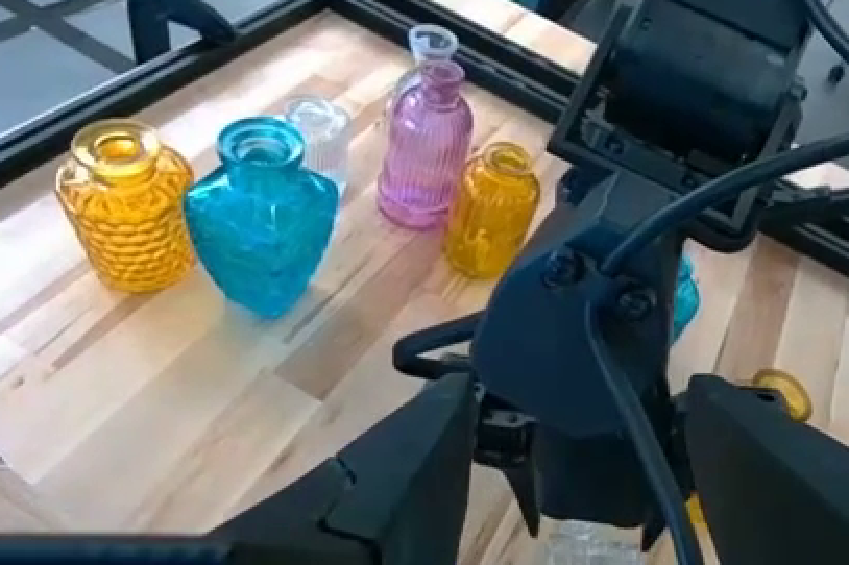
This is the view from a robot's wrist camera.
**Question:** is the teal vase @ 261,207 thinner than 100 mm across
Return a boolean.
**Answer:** true

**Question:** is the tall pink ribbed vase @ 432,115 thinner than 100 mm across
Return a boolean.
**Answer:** true

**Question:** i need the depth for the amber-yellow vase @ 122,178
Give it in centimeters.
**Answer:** 38.0 cm or so.

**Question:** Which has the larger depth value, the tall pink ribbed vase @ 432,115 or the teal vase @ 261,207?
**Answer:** The tall pink ribbed vase sits farther back.

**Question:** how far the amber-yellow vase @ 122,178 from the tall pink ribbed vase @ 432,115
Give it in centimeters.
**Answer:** roughly 20.1 cm

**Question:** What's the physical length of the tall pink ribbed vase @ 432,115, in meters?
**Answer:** Looks like 0.131 m.

